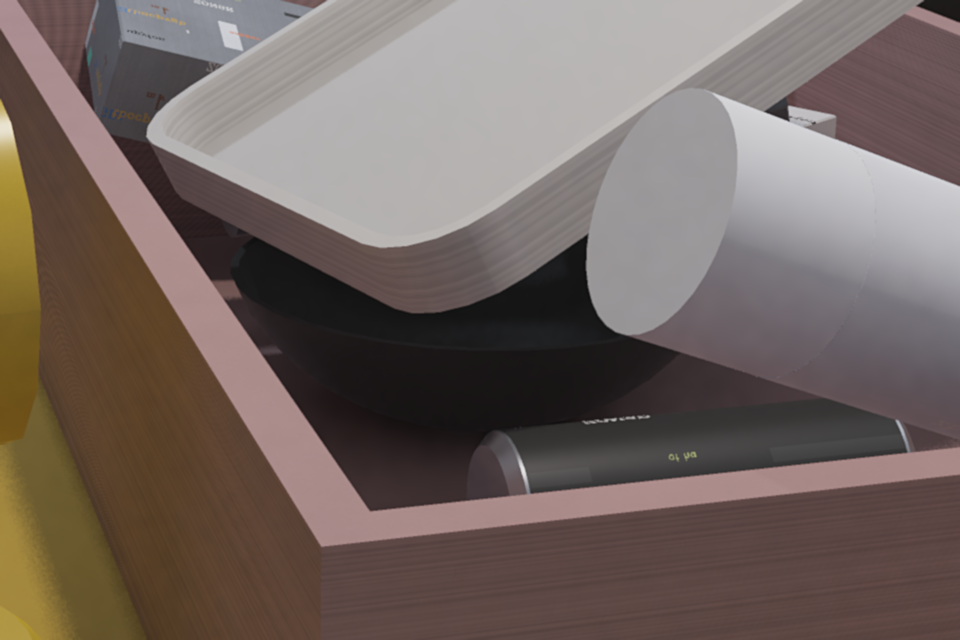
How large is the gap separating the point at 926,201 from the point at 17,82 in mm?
437

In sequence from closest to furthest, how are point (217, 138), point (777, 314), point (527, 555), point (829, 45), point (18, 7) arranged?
point (527, 555) → point (777, 314) → point (829, 45) → point (217, 138) → point (18, 7)

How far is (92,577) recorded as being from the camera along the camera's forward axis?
69.2cm

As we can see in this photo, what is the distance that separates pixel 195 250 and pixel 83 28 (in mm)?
111

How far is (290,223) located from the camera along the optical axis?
70.0 cm

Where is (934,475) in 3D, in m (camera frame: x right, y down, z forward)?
(0.098, 0.033, 0.477)

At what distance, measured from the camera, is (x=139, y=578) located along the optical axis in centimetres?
65.8

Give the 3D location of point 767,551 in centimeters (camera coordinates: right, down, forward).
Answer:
(6.1, 4.9, 46.9)

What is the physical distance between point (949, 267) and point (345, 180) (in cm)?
27.7

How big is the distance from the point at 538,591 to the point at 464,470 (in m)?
0.320

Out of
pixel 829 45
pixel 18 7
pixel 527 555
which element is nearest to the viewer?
pixel 527 555

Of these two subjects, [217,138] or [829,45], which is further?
[217,138]

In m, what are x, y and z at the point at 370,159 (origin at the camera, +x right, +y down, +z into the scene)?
(-0.037, -0.055, 0.753)

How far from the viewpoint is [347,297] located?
886 mm

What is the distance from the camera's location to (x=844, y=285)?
0.507 m

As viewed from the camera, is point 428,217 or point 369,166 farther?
point 369,166

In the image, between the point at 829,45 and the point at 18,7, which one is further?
the point at 18,7

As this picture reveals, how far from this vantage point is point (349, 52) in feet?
2.778

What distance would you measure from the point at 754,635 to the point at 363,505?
0.090 meters

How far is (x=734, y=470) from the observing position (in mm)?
668

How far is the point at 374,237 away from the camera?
0.649 m

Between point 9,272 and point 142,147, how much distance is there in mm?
512

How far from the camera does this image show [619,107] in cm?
70.8
